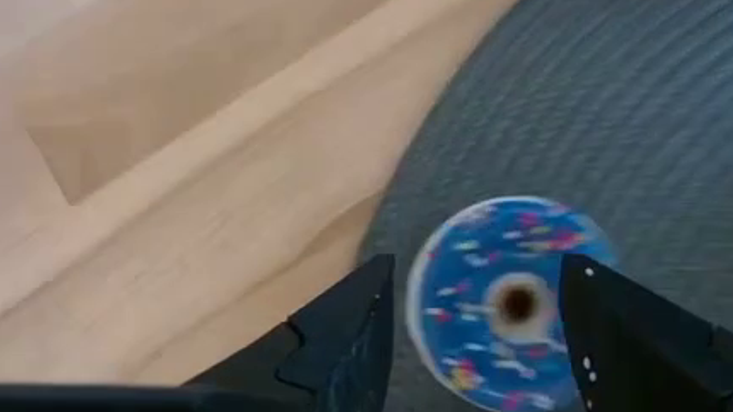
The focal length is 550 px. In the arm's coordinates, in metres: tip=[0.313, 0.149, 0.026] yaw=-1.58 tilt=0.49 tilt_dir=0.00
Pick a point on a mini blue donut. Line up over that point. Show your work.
Mini blue donut: at (510, 307)
Going straight down, the gripper lands at: (458, 278)
Error right in the picture ~ 0.011 m
Error up in the picture ~ -0.007 m
Picture right, in the arm's axes = (cos(yaw), sin(yaw)) = (cos(-1.58), sin(-1.58)) = (-0.009, -1.000)
Picture up, in the arm's axes = (-sin(yaw), cos(yaw)) = (1.000, -0.009)
Move = error right * picture right + error up * picture up = 0.011 * (-0.009, -1.000) + (-0.007) * (1.000, -0.009) = (-0.007, -0.011) m
Goal = tip + move = (0.313, 0.149) + (-0.007, -0.011) = (0.306, 0.138) m
Distance to move = sqrt((-0.007)**2 + (-0.011)**2) = 0.013 m
Lined up before the move (within 0.02 m)? 0.013 < 0.02, so yes
